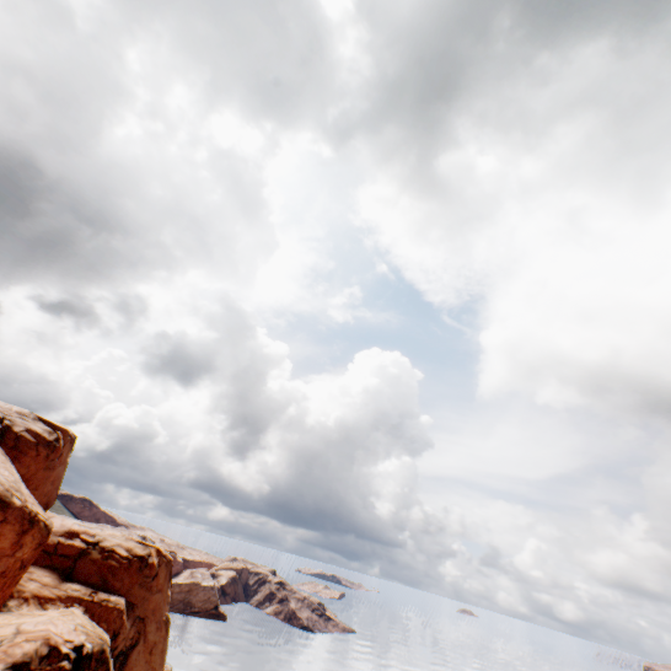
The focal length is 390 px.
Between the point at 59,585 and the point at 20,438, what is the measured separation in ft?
50.1

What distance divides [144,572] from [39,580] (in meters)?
10.5

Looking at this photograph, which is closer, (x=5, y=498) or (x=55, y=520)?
(x=5, y=498)

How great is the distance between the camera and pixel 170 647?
257 ft

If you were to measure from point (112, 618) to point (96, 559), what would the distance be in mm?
6277

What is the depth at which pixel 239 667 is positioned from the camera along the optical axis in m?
76.9

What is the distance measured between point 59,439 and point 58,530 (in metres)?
11.8

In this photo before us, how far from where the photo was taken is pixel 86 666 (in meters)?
25.9

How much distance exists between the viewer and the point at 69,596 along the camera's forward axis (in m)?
36.6

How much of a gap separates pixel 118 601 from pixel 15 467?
17516 mm

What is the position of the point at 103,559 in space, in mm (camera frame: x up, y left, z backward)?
(-23178, 23943, -41633)

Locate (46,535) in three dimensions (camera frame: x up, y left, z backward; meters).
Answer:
(-13.95, 20.24, -28.18)

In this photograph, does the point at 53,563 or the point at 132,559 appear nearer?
the point at 53,563

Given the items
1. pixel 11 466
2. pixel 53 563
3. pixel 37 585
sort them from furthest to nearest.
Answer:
pixel 53 563
pixel 37 585
pixel 11 466

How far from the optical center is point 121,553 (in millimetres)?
43572

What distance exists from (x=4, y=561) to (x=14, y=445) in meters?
9.75

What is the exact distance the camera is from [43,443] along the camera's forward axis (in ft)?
113

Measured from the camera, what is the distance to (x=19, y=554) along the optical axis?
26298 mm

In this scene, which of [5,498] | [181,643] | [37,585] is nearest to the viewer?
[5,498]

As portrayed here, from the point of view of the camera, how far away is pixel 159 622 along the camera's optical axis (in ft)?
150

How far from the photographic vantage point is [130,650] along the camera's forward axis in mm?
40883

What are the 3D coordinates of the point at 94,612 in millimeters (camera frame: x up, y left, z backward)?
(-25488, 22204, -37161)

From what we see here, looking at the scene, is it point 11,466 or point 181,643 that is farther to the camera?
point 181,643
